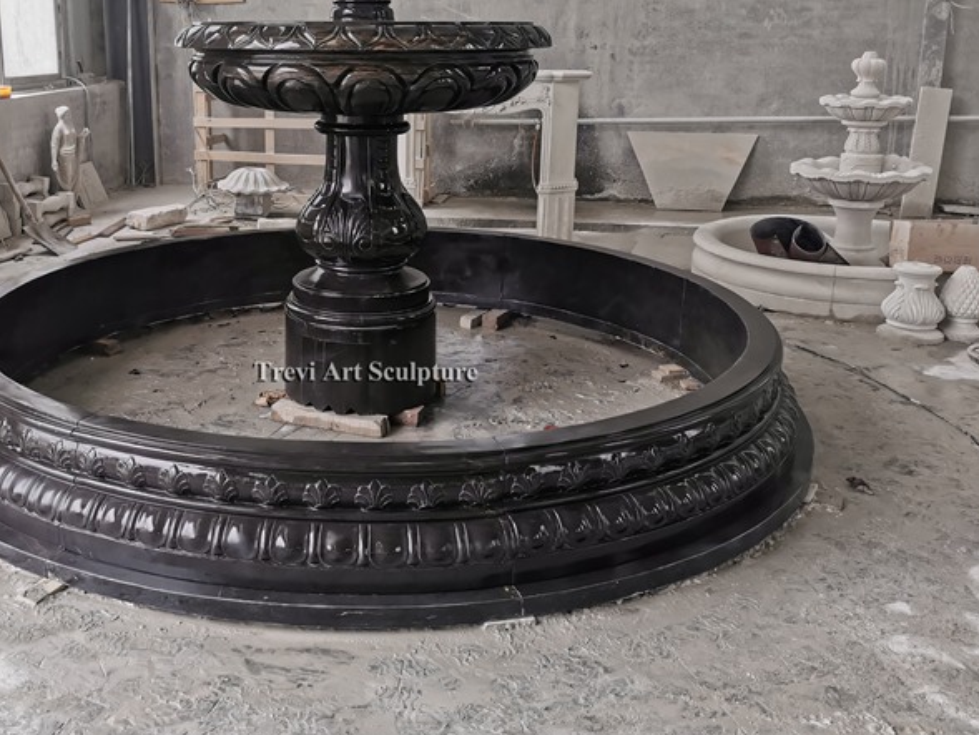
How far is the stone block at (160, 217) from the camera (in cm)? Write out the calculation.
Edge pixels: (125, 222), (187, 212)
Real size: about 43.1 cm
Size in pixels = sqrt((187 - 125)^2 + (222 - 212)^2) = 63 px
Focal length: about 1040 px
Distance from the camera = focal length * real size / size in pixels = 1040 * 43.1 / 63 = 711.5 cm
